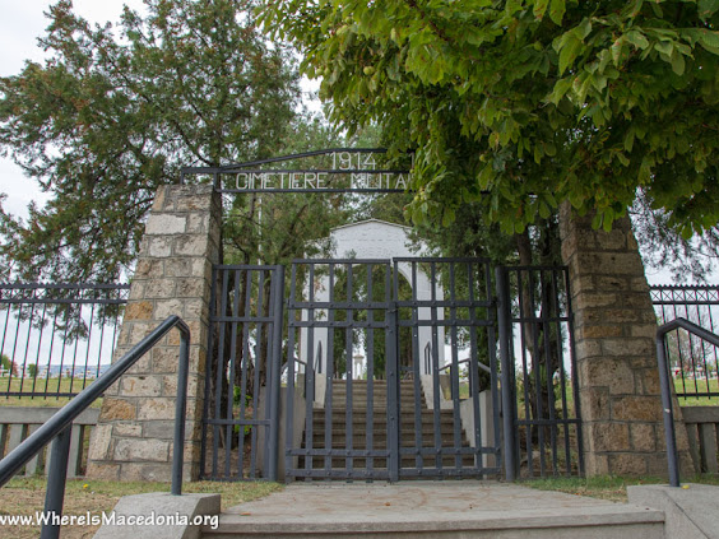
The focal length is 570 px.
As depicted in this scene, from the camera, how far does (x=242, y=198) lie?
9.08m

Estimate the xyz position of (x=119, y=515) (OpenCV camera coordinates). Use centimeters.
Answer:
(-98, 100, 236)

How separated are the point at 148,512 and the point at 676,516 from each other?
7.59 feet

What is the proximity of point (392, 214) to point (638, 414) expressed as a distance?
1497cm

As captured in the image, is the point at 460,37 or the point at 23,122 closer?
the point at 460,37

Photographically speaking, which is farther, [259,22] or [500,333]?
[500,333]

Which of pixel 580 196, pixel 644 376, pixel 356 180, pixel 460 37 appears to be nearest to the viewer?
pixel 460 37

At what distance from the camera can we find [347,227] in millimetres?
14182

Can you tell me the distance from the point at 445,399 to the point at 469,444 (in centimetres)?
276

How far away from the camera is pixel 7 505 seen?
133 inches

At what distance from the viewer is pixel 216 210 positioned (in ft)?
18.9

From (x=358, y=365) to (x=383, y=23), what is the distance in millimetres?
16736

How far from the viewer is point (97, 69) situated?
25.2ft

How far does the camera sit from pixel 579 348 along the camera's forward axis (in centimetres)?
523

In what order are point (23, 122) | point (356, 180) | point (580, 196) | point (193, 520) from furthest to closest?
1. point (23, 122)
2. point (356, 180)
3. point (580, 196)
4. point (193, 520)

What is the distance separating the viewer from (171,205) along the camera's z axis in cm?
566

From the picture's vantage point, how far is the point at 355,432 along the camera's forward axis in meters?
7.22

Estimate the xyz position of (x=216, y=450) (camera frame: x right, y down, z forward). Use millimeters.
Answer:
(-1313, 1660, 5269)

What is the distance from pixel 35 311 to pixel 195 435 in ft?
9.61

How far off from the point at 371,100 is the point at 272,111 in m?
4.19

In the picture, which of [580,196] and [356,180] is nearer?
[580,196]

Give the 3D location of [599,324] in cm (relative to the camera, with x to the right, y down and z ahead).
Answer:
(218, 50, 511)

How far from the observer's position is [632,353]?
504 centimetres
